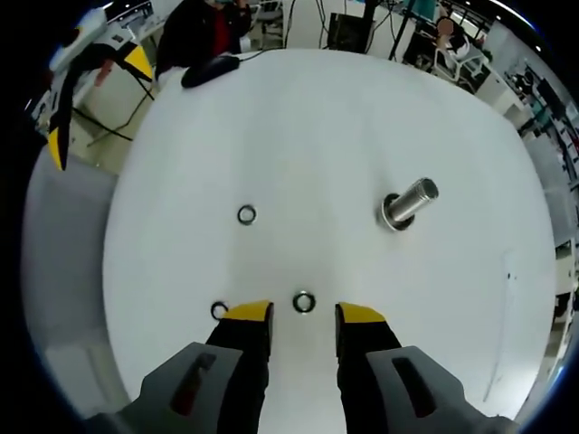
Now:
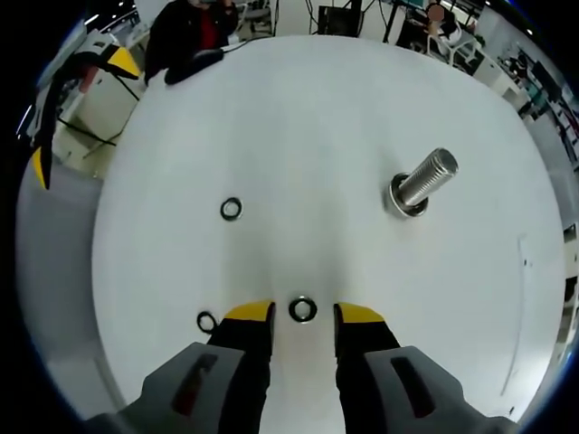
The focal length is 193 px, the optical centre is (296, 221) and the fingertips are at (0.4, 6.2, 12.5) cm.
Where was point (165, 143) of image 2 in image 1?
[182, 147]
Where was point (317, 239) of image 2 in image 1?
[318, 245]
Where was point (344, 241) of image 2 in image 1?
[340, 249]
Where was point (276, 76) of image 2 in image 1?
[287, 91]
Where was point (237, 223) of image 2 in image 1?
[250, 227]
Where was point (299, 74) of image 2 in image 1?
[309, 91]
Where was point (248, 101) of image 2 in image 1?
[261, 115]
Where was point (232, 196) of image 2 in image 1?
[247, 203]
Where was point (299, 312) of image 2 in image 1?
[301, 304]
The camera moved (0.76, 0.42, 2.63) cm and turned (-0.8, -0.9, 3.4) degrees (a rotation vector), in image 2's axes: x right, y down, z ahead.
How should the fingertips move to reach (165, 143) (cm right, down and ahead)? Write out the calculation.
Same point in image 1: (182, 147)
Lens distortion: too large to triangulate
Estimated depth ≈ 16.7 cm
Right of the camera ≈ -14.9 cm
Down from the camera ≈ -8.9 cm
Offset = (right, down, depth) - fingertips = (-14.9, -8.9, 16.7) - (0.4, 6.2, 12.5) = (-15.3, -15.1, 4.2) cm
Would closing now pinch that exact spot? no
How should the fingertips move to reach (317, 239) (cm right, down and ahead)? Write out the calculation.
Same point in image 1: (318, 245)
Lens distortion: small
Without the rotation = (318, 245) rotated by (0.8, 0.9, -3.4) degrees = (322, 241)
Parallax in x = 322 - 317 = 5 px, too small to triangulate
Estimated depth ≈ 13.6 cm
Right of the camera = (x - centre x) × depth / focal length = (317 - 296) × 13.6 / 193 = 1.5 cm
Down from the camera = (y - centre y) × depth / focal length = (239 - 221) × 13.6 / 193 = 1.3 cm
Offset = (right, down, depth) - fingertips = (1.5, 1.3, 13.6) - (0.4, 6.2, 12.5) = (1.1, -4.9, 1.1) cm
Would closing now pinch that exact spot? no
